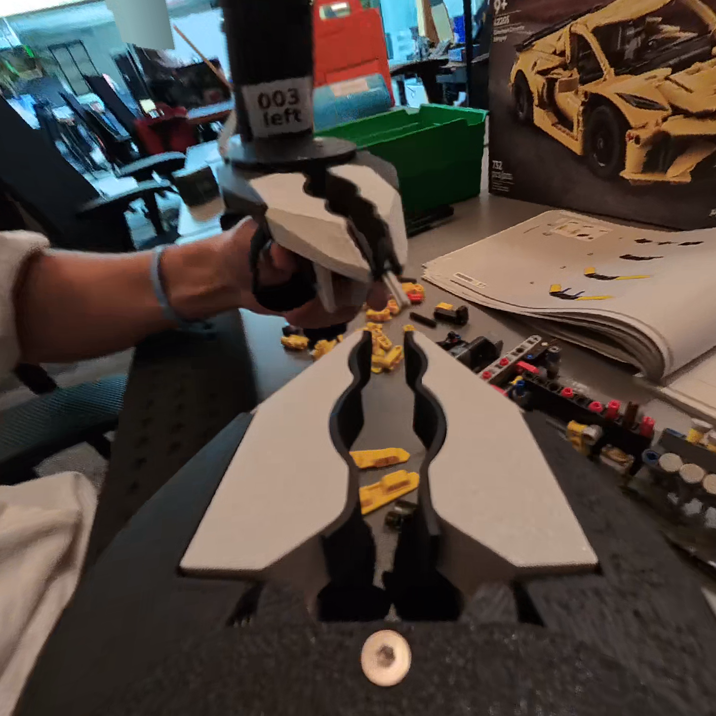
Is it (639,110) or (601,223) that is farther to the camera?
(601,223)

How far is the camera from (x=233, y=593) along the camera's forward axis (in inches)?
2.38

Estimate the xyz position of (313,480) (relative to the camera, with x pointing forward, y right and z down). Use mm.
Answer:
(78, -8, 24)

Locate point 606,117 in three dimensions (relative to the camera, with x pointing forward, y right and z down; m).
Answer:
(0.400, 0.251, -0.240)

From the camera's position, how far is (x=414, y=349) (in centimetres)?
12.1

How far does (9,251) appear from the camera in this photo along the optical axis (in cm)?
34.3

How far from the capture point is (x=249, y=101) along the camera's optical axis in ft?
0.798

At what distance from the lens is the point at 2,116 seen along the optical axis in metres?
1.266

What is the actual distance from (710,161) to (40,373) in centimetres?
82.6

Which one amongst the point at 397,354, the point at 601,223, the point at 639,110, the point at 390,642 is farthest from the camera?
the point at 601,223

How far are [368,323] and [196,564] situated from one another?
31.3cm

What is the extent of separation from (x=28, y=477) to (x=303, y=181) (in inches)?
15.13

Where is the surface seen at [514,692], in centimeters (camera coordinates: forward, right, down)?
(4.3, 1.8, 3.8)

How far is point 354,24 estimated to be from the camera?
1247 millimetres

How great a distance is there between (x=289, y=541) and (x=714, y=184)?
0.467m

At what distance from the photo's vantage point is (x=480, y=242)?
18.08 inches

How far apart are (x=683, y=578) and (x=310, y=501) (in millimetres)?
61

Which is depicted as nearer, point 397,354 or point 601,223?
point 397,354

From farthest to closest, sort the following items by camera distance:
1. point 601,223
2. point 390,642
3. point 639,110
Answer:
point 601,223, point 639,110, point 390,642

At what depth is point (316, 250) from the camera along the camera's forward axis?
0.168 metres

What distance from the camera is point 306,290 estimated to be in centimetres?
24.3

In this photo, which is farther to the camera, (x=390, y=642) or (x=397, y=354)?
(x=397, y=354)
